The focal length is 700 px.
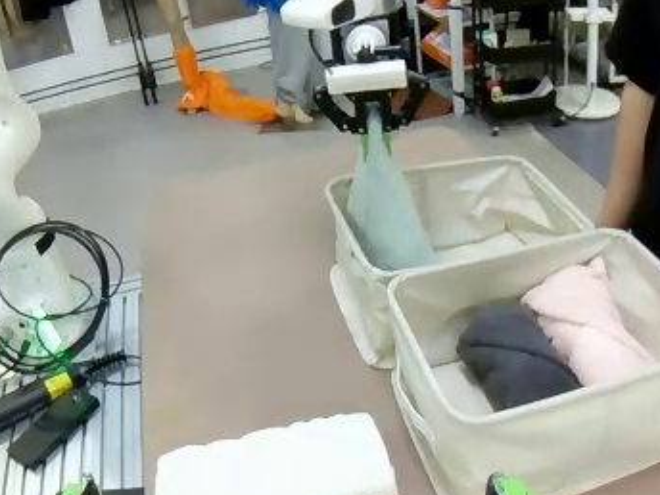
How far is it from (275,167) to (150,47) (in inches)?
136.57

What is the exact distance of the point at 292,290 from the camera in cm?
92.9

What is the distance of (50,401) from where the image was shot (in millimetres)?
983

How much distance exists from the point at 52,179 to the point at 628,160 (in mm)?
3248

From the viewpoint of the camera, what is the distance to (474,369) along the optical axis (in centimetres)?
73.2

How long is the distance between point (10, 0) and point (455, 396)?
165.55 inches

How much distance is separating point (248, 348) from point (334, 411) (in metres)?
0.159

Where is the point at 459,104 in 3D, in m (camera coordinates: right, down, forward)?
(0.674, -0.746, 3.535)

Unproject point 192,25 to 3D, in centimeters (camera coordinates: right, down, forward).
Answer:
(-89.0, -146.7, 437.1)

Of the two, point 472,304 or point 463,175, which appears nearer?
point 472,304

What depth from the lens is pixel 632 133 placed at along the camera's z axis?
81.8cm

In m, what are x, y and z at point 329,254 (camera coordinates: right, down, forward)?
(-0.001, 0.009, 0.996)

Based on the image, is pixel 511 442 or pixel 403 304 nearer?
pixel 511 442

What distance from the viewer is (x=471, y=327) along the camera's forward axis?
2.331 feet

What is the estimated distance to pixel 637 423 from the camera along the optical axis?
0.567m

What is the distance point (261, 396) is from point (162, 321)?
21.7cm

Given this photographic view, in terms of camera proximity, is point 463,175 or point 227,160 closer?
point 463,175

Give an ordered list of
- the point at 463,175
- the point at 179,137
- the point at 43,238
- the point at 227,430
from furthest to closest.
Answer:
the point at 179,137, the point at 43,238, the point at 463,175, the point at 227,430

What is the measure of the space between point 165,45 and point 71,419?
381.7cm

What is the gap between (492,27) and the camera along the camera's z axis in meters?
3.218

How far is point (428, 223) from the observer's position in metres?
0.944

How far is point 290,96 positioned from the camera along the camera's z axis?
3576 mm

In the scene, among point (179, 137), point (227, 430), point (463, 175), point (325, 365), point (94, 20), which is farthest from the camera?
point (94, 20)
